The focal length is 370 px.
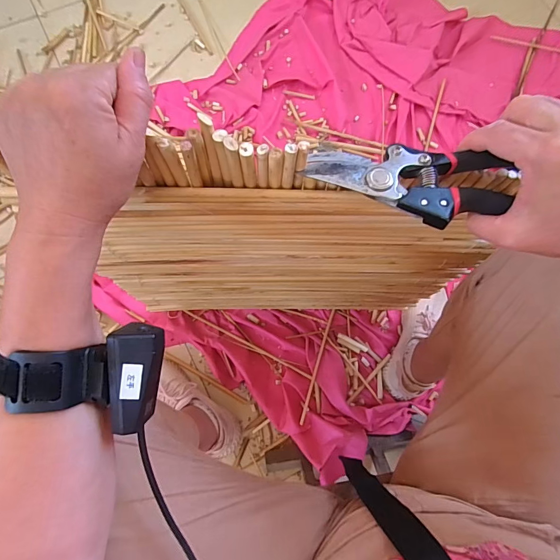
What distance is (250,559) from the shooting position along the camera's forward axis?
337 mm

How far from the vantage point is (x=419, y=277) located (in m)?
0.536

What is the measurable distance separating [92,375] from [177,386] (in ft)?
1.493

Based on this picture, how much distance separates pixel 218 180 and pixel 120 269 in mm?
221

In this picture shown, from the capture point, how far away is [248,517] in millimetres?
354

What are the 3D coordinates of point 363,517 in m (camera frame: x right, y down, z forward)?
(0.081, 0.231, 0.365)

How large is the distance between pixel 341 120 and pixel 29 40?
2.503 feet

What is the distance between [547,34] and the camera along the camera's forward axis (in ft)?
3.047

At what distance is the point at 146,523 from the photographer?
299 mm

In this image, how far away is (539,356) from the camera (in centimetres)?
34.6

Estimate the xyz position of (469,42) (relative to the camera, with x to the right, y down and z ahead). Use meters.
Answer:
(0.455, -0.570, 0.897)

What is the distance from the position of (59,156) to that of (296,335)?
0.576 meters

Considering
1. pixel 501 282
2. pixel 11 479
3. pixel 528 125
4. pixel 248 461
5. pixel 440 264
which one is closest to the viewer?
pixel 11 479

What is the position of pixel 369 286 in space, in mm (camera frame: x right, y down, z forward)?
(138, 10, 573)

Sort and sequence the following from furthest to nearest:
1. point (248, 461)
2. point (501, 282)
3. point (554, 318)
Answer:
point (248, 461) → point (501, 282) → point (554, 318)

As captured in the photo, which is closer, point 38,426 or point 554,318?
point 38,426

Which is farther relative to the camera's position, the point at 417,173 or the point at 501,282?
the point at 501,282

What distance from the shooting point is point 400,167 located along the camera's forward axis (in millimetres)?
284

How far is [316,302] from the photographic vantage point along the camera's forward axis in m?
0.667

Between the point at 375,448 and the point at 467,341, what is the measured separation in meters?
0.354

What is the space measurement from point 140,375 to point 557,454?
37.6cm

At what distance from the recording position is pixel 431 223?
0.901ft

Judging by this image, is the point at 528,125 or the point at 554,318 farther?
the point at 554,318
